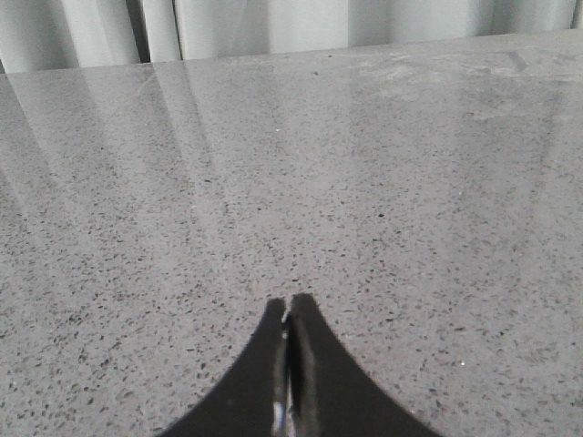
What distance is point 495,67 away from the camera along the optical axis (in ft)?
1.58

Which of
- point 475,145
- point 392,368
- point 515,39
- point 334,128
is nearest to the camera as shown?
point 392,368

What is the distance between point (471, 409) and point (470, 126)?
25.7cm

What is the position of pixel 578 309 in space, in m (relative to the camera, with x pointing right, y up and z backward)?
(0.122, -0.043, -0.191)

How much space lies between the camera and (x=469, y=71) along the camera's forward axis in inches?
18.87

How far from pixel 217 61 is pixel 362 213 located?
0.42 metres

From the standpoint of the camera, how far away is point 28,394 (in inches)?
6.96

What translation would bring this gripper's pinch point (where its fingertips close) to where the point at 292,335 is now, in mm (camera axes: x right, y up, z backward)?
(-2, 6, 25)

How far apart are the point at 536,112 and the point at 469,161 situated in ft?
0.37

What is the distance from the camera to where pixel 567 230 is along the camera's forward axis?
236mm

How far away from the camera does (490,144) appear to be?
1.076 feet

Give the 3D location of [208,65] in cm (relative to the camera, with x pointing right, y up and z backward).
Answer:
(-10.5, 18.7, -59.1)

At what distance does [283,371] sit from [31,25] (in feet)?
2.33

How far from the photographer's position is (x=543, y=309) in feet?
0.63

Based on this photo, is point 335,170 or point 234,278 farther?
point 335,170

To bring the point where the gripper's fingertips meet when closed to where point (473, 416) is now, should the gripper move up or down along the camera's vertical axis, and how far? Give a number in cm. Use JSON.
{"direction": "down", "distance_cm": 3.9}

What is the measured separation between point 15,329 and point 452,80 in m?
0.43

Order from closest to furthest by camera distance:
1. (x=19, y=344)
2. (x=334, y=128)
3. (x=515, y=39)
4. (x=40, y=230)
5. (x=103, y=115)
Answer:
(x=19, y=344) < (x=40, y=230) < (x=334, y=128) < (x=103, y=115) < (x=515, y=39)

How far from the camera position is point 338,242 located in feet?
0.80

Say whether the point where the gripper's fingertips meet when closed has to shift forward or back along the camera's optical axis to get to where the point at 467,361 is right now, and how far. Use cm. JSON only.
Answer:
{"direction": "forward", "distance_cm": 5.7}

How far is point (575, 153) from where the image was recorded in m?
0.31

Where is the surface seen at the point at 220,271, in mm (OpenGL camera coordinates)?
(-35, -33, -230)

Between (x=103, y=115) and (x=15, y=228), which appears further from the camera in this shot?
(x=103, y=115)

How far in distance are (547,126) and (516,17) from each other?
13.41 inches

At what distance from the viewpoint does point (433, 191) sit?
0.28m

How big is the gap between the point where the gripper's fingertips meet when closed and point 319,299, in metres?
0.09

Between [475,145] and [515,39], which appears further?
[515,39]
